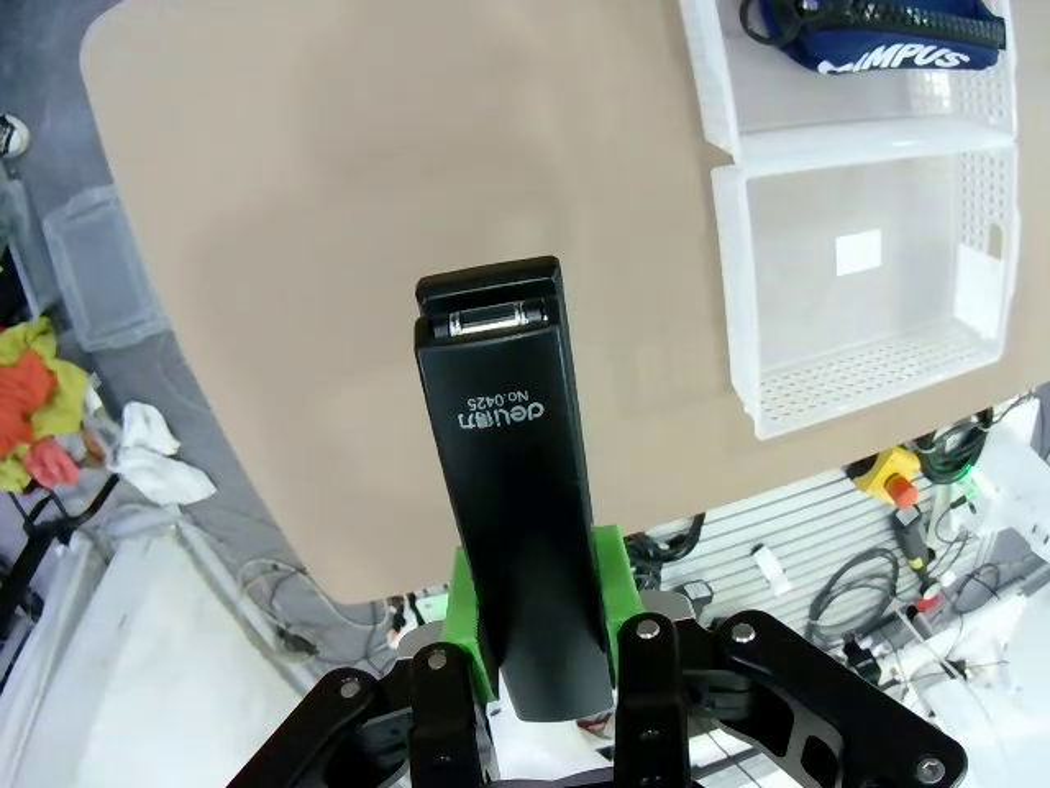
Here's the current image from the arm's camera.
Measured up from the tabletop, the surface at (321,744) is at 373 millimeters.
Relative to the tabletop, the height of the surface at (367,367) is 0 millimeters.
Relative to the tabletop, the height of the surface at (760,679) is 376 millimeters.
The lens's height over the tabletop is 426 millimeters.
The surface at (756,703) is 376 millimeters above the tabletop.
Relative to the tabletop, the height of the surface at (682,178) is 0 millimeters.
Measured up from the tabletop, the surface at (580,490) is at 336 millimeters.
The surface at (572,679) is 345 millimeters above the tabletop.
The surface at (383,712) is 365 millimeters above the tabletop.
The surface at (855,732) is 394 millimeters above the tabletop.
